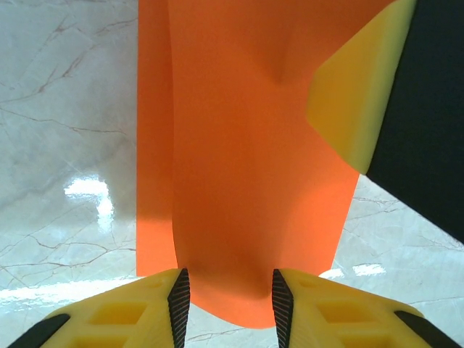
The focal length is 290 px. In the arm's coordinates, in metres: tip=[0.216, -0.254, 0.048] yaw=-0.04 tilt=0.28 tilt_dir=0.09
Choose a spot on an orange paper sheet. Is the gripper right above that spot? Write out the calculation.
Orange paper sheet: at (246, 159)
Going straight down, the gripper lands at: (210, 233)
Offset right in the image: about 0.015 m
Offset up in the image: about 0.031 m
Image right, in the arm's axes = (cos(yaw), sin(yaw)) = (cos(-0.04), sin(-0.04)) = (0.999, -0.040)
Image up, in the arm's axes = (-sin(yaw), cos(yaw)) = (0.040, 0.999)
Move = offset right * image right + offset up * image up = 0.015 * (0.999, -0.040) + 0.031 * (0.040, 0.999) = (0.016, 0.030) m
Goal = tip + move = (0.216, -0.254) + (0.016, 0.030) = (0.232, -0.224) m
Length of the move = sqrt(0.016^2 + 0.030^2) = 0.034 m
Lined up (within 0.02 m)? 0.034 >= 0.02, so no
